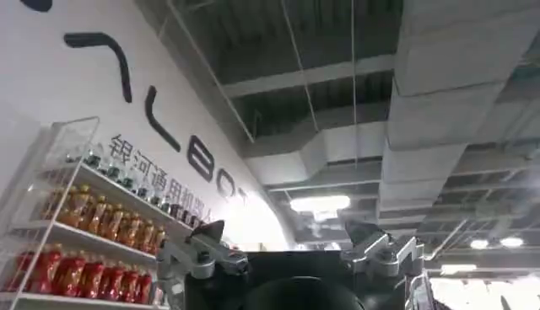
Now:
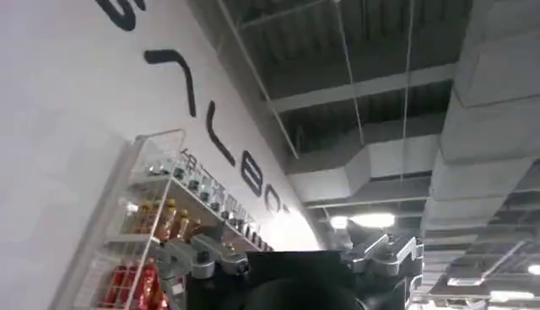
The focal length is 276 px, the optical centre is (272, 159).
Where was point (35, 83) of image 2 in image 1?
out of view
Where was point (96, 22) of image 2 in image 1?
out of view
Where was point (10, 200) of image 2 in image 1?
out of view
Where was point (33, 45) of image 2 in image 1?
out of view
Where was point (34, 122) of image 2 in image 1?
out of view
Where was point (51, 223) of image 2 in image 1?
out of view
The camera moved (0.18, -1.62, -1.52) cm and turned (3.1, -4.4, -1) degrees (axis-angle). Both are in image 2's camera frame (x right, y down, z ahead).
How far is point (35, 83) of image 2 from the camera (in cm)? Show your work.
In image 1: out of view, so can't triangulate
Depth ~ 105.4 cm
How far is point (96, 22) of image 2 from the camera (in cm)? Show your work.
In image 1: out of view, so can't triangulate
Depth ~ 135.1 cm
